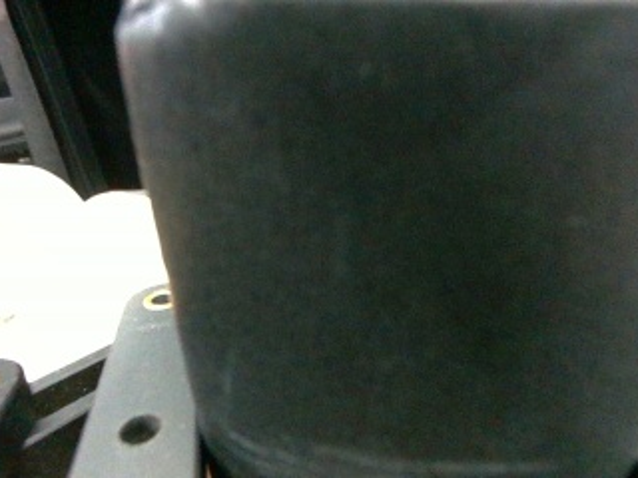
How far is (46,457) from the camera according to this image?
6.3 centimetres

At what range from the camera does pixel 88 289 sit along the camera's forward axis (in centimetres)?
46.7

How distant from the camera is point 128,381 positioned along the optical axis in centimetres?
6.5

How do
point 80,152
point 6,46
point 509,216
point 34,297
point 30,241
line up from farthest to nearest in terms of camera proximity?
1. point 80,152
2. point 6,46
3. point 34,297
4. point 30,241
5. point 509,216

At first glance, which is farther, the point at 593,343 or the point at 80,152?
the point at 80,152

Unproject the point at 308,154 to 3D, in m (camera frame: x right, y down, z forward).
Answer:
(-0.001, -0.008, 0.042)

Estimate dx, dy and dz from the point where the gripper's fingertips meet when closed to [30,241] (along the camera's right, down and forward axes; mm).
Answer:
(-255, 0, 255)

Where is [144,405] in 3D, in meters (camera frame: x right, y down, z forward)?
(-0.025, 0.024, 0.061)

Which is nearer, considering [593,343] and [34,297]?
[593,343]

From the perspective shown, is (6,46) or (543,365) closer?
(543,365)

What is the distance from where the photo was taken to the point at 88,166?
4.563 feet

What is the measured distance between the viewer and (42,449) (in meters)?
0.06

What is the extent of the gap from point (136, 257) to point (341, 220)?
0.52 m

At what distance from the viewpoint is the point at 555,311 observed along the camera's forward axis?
1.76 inches

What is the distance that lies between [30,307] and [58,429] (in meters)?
0.44

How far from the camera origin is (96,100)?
135.9cm

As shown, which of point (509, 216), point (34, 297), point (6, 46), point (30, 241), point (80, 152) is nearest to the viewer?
point (509, 216)

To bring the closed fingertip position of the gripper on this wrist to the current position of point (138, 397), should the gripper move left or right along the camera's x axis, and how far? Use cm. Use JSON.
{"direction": "left", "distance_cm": 3.7}

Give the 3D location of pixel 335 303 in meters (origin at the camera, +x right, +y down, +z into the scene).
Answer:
(0.002, 0.007, 0.047)

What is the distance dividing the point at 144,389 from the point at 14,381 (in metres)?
0.02

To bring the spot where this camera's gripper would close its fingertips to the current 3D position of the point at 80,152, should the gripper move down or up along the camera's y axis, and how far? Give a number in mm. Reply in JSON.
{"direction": "up", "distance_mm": 276}

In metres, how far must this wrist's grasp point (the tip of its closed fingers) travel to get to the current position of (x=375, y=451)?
0.06

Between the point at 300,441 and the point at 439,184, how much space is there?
0.04 meters

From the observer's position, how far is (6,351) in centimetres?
39.7

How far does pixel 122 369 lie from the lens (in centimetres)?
6.7

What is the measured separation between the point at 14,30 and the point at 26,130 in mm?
292

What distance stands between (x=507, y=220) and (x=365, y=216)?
0.01m
